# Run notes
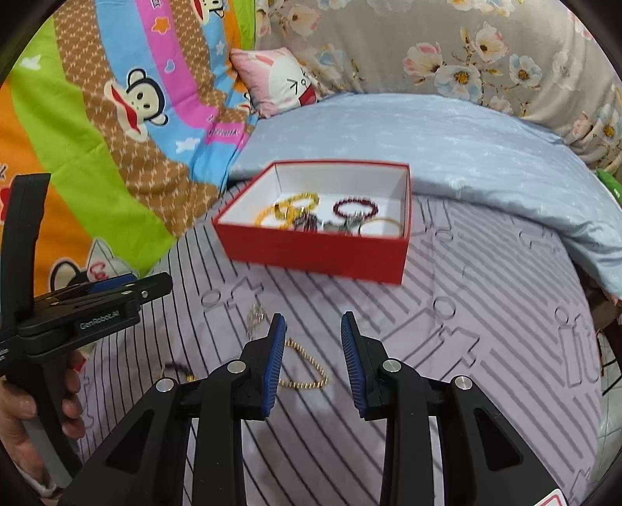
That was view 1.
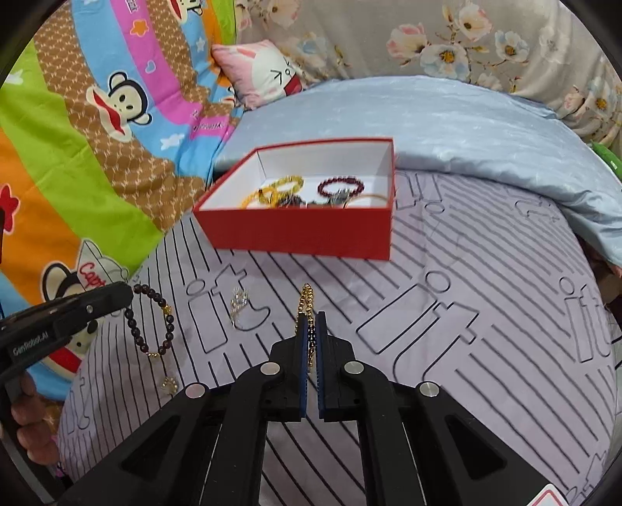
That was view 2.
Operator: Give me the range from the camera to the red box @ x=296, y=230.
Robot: ~239 mm
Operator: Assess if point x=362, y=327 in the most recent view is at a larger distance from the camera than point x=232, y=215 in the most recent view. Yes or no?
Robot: No
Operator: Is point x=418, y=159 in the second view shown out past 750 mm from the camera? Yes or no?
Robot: No
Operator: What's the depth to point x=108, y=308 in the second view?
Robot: ~119 mm
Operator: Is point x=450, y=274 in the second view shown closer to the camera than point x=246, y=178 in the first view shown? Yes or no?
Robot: Yes
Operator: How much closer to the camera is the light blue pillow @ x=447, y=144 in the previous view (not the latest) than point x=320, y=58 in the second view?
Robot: 363 mm
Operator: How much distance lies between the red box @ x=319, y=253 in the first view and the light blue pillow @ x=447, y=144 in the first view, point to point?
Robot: ~450 mm
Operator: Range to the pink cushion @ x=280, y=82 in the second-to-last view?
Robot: ~758 mm
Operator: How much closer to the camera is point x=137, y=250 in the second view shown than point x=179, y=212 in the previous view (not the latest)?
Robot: 118 mm
